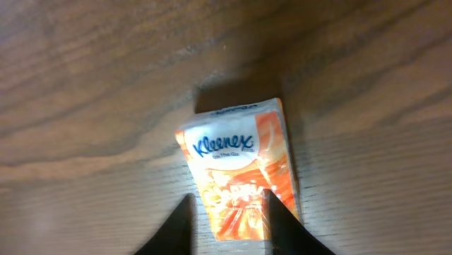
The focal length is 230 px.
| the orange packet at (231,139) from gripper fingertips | 3.2 cm |
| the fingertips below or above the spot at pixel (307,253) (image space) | above |
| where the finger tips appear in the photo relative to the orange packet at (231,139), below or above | below |
